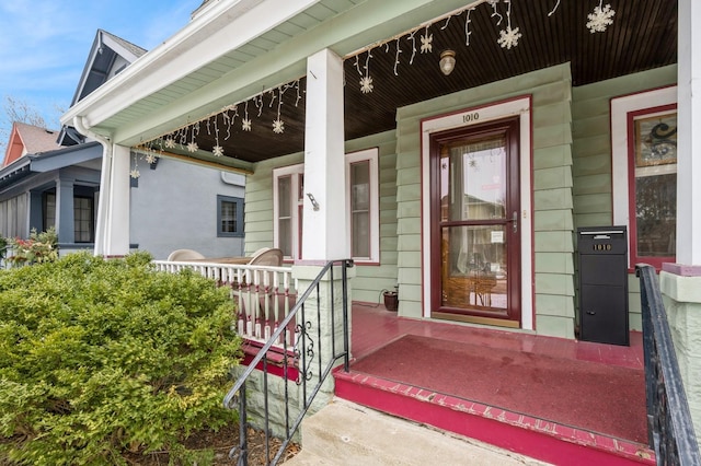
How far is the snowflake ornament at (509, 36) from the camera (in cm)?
218.0
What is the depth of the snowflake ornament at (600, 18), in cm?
200.6
